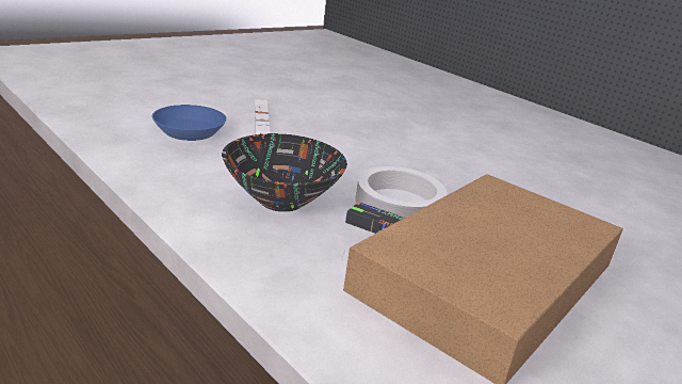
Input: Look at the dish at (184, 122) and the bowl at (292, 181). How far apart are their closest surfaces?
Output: 10.8 centimetres
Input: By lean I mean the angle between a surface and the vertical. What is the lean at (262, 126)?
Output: 90 degrees
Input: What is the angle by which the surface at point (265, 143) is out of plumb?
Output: 29 degrees
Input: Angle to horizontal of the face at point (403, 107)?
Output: 0 degrees
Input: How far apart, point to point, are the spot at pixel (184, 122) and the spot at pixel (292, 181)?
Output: 22.1 centimetres
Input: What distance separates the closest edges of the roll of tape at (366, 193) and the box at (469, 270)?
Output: 1.4 centimetres
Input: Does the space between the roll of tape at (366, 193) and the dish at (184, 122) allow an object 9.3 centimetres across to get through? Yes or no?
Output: yes
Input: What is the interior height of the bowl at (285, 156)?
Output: 4.4 centimetres
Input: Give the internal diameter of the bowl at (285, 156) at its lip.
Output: 11.9 centimetres
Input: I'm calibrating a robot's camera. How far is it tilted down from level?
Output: 26 degrees
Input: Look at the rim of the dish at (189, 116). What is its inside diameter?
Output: 8.9 centimetres
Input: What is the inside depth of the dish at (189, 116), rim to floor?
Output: 1.6 centimetres
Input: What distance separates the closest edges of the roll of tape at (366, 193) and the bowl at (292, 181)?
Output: 2.8 centimetres
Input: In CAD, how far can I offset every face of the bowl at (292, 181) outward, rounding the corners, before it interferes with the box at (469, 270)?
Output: 8.2 centimetres
